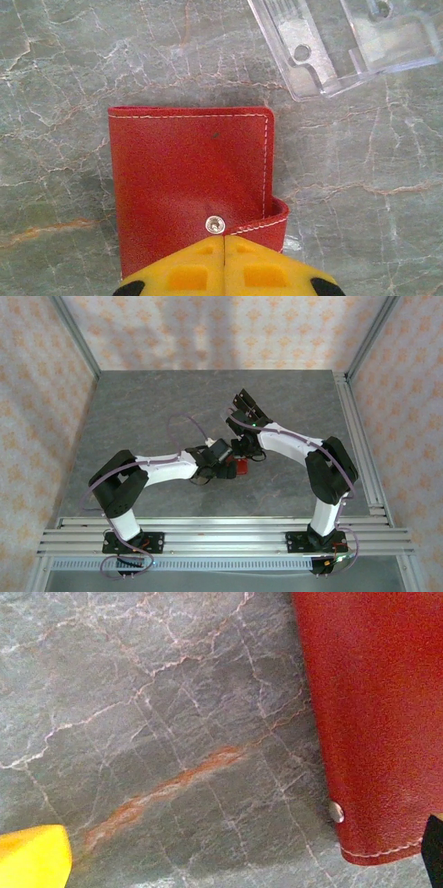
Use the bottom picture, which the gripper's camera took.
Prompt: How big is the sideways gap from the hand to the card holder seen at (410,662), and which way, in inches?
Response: right: 1.8

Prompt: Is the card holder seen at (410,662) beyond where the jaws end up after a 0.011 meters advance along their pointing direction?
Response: Yes

